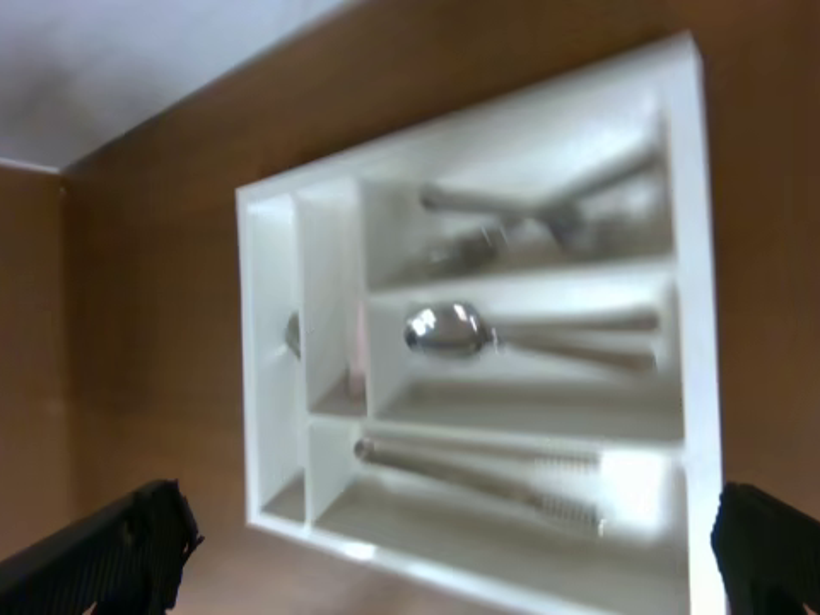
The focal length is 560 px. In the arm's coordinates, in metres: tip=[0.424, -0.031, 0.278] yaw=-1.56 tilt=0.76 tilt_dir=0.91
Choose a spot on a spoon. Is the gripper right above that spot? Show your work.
Spoon: pixel (446, 332)
Spot straight below the gripper: (740, 373)
Offset right in the picture ≈ -0.199 m
Offset up in the picture ≈ 0.021 m
Picture right, in the arm's axes = (cos(yaw), sin(yaw)) = (cos(-1.56), sin(-1.56)) = (0.011, -1.000)
Picture up, in the arm's axes = (-sin(yaw), cos(yaw)) = (1.000, 0.011)
Move = offset right × picture right + offset up × picture up = -0.199 × (0.011, -1.000) + 0.021 × (1.000, 0.011) = (0.019, 0.199) m
Goal = tip + move = (0.424, -0.031) + (0.019, 0.199) = (0.443, 0.168) m
Distance to move = √(0.019² + 0.199²) = 0.200 m
Lined up (within 0.02 m)? 0.200 ≥ 0.02, so no
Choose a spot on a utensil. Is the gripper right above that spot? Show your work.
Utensil: pixel (568, 511)
Spot straight below the gripper: (740, 373)
Offset right in the picture ≈ -0.107 m
Offset up in the picture ≈ -0.102 m
Picture right, in the arm's axes = (cos(yaw), sin(yaw)) = (cos(-1.56), sin(-1.56)) = (0.011, -1.000)
Picture up, in the arm's axes = (-sin(yaw), cos(yaw)) = (1.000, 0.011)
Move = offset right × picture right + offset up × picture up = -0.107 × (0.011, -1.000) + (-0.102) × (1.000, 0.011) = (-0.103, 0.106) m
Goal = tip + move = (0.424, -0.031) + (-0.103, 0.106) = (0.321, 0.075) m
Distance to move = √((-0.103)² + 0.106²) = 0.148 m
Lined up (within 0.02 m)? 0.148 ≥ 0.02, so no
